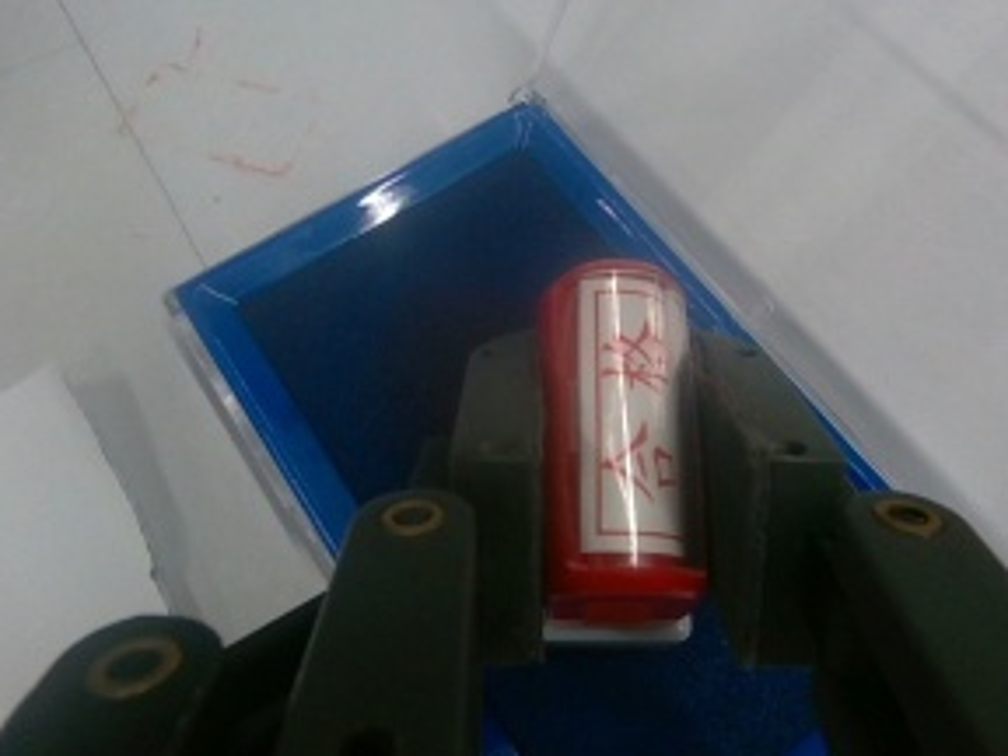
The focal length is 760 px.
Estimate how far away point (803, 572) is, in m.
0.07
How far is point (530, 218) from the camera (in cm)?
15.0
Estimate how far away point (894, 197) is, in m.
0.17
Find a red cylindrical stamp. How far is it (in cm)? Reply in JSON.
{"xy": [624, 575], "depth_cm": 8.2}
